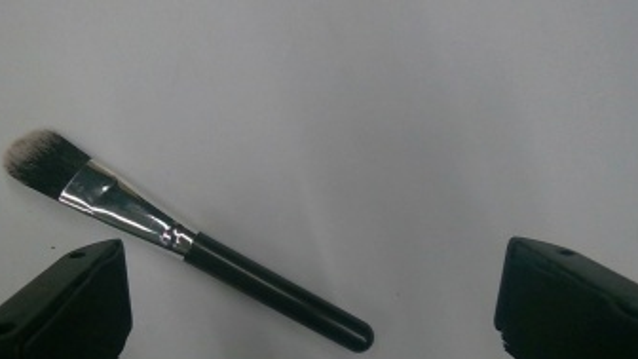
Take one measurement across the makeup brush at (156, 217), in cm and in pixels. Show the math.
True size: about 13.9 cm
Endpoints: (12, 144), (366, 323)
Size in the image = sqrt((366 - 12)^2 + (323 - 144)^2) = 397 px
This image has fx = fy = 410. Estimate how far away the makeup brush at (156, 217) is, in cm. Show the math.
Depth = focal length * true size / size in the image = 410 * 13.9 / 397 = 14.4 cm
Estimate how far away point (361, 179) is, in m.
0.16
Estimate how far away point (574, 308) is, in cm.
7.2
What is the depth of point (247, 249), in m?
0.15
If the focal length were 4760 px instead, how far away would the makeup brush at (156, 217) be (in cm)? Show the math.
Depth = focal length * true size / size in the image = 4760 * 13.9 / 397 = 166.7 cm
